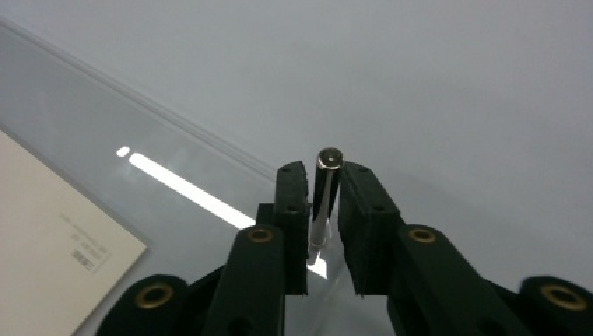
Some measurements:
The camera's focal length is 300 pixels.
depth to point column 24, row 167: 14.1 cm
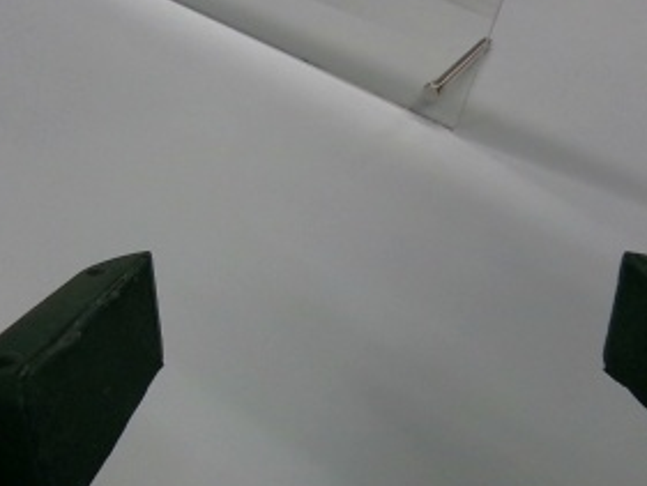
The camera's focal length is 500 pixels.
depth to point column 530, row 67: 25.1 cm
